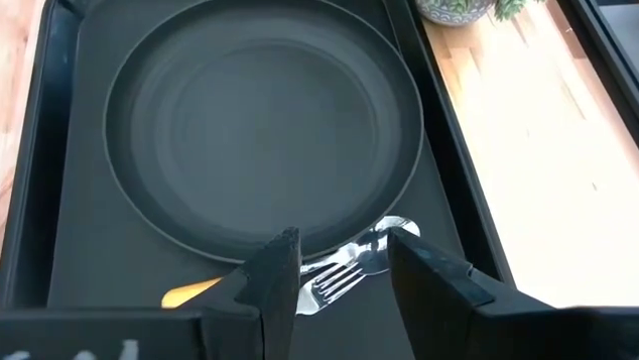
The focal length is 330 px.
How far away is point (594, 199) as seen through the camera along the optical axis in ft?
0.98

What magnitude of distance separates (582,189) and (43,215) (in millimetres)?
452

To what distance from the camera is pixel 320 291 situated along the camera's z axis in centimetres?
24.3

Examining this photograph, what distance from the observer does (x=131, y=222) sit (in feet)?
0.83

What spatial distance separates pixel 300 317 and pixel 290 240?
16.8 centimetres

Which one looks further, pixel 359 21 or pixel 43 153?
pixel 359 21

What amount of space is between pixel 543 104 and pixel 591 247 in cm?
14.4

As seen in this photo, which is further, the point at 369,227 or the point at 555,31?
the point at 555,31

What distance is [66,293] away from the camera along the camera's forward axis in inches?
9.08

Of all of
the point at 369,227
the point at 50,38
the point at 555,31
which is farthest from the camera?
the point at 555,31

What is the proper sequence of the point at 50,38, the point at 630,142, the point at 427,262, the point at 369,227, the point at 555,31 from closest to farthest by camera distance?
the point at 427,262 < the point at 369,227 < the point at 50,38 < the point at 630,142 < the point at 555,31

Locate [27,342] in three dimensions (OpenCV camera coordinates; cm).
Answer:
(-3.2, 1.8, 3.5)

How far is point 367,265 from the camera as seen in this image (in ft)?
0.83

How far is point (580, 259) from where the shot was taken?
0.904ft

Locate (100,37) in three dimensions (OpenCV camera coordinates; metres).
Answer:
(-0.212, -0.138, 0.314)

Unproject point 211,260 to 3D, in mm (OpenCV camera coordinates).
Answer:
(-82, 61, 247)

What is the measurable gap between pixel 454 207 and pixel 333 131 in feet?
0.40

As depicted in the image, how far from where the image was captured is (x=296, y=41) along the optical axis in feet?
1.05

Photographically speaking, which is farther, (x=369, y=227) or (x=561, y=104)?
(x=561, y=104)

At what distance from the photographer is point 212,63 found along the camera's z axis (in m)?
0.30

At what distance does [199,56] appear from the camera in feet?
0.97

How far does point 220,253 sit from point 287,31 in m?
0.22

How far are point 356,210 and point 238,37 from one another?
198 millimetres
